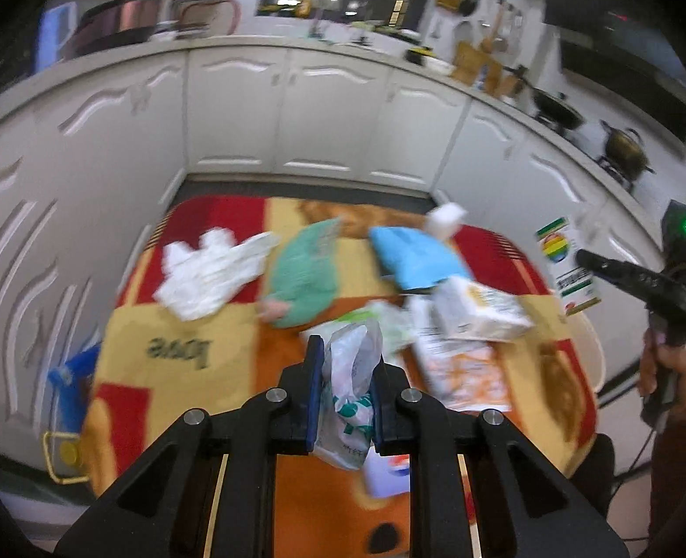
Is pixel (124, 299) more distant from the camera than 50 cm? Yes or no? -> No
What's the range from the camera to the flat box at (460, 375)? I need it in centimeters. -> Close to 18 cm.
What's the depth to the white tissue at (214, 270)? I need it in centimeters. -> 21 cm from the camera.
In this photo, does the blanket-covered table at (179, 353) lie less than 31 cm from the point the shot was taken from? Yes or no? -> Yes
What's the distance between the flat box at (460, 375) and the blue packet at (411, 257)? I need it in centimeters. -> My estimate is 12 cm.
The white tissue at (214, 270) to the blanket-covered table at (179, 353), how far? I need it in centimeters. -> It's about 8 cm.
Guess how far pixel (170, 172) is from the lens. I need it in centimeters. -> About 92 cm from the camera.
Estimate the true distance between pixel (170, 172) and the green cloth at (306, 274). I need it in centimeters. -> Roughly 110 cm in a straight line.
